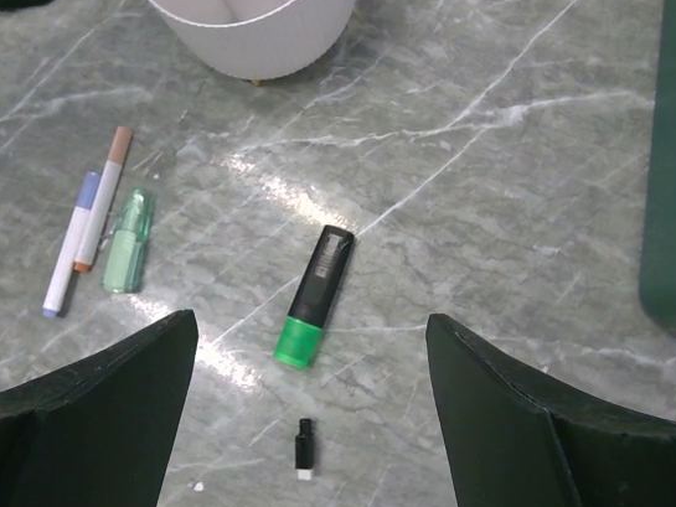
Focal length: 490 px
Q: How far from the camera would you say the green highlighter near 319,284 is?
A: 35.1 cm
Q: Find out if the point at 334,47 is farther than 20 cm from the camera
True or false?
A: true
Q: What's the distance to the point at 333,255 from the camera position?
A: 35.4 cm
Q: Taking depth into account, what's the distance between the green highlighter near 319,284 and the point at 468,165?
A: 14.0 cm
